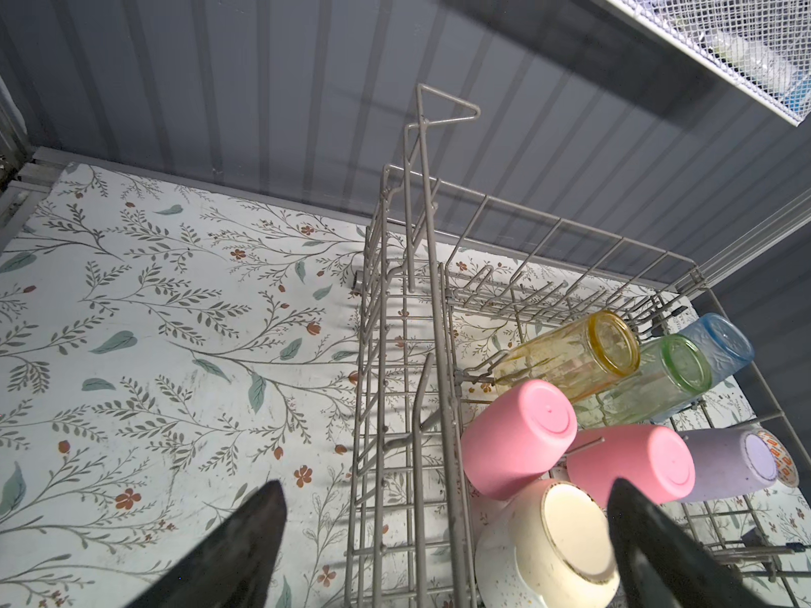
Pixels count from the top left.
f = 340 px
Which way should I push the cream mug to get it closer to the lilac tumbler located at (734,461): right or left, from the camera's view? Answer: right
If this photo were flipped top-to-bottom, which side of the lilac tumbler would the cream mug be on: left or right? Answer: left
Picture a shutter sliding up over the image from the bottom. Which gets covered first: the pink cup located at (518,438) or the cream mug? Answer: the cream mug
